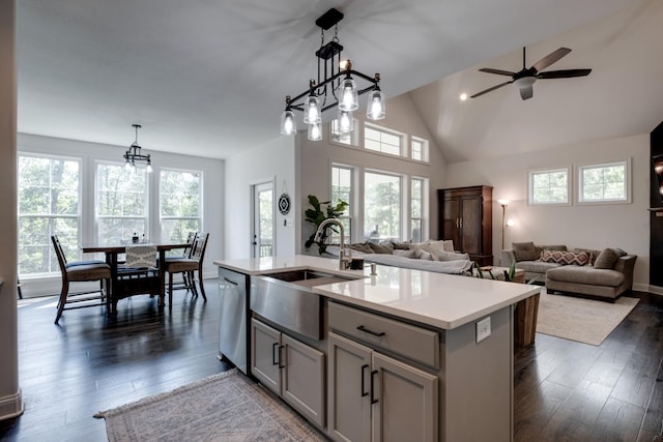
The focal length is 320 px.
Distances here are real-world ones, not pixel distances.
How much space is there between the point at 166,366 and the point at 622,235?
7708mm

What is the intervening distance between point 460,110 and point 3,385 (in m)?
7.89

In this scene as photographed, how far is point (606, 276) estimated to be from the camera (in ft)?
16.2

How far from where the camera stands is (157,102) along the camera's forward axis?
12.6 ft

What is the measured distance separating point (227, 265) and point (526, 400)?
249 centimetres

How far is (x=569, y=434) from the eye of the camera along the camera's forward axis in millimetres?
1885

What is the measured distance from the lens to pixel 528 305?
313cm

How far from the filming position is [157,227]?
6.41 m

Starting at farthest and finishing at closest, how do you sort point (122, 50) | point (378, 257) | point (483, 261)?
point (483, 261), point (378, 257), point (122, 50)

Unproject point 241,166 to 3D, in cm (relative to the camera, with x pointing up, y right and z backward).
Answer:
(113, -185, -658)

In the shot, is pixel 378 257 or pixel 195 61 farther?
pixel 378 257

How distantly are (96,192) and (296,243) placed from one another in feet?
12.9

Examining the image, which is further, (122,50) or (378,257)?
(378,257)

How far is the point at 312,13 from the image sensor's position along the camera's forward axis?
7.35 feet

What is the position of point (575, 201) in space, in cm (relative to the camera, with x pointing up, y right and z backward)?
(41, 503, -657)

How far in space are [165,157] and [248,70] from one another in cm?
429

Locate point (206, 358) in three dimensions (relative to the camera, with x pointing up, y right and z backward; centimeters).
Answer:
(-126, -114, -291)

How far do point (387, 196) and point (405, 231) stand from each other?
36.8 inches

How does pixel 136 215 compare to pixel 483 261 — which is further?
pixel 483 261

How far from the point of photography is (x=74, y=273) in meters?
4.02

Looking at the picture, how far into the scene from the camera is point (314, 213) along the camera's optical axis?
203 inches

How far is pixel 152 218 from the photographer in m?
6.34

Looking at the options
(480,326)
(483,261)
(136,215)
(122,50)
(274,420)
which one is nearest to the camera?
(480,326)
